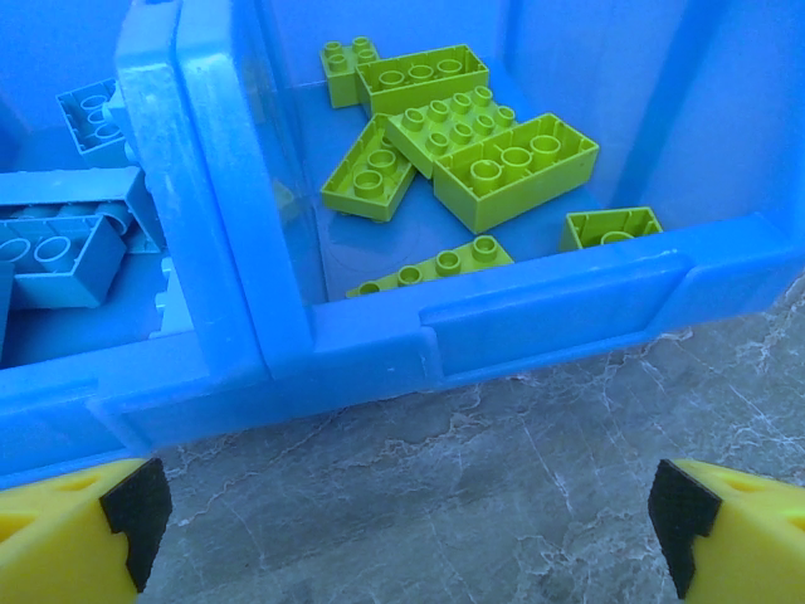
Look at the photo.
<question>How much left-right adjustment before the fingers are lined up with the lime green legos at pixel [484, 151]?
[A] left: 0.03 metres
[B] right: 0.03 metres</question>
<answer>B</answer>
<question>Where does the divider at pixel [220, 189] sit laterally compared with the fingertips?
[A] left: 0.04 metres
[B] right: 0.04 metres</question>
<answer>A</answer>
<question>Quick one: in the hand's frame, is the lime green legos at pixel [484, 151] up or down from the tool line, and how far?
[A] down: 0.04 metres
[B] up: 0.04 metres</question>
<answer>B</answer>
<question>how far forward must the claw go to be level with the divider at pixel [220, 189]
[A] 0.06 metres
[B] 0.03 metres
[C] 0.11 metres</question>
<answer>B</answer>
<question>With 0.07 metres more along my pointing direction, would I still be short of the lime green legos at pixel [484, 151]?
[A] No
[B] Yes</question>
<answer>B</answer>
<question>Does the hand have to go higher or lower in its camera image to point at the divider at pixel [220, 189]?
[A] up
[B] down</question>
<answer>A</answer>
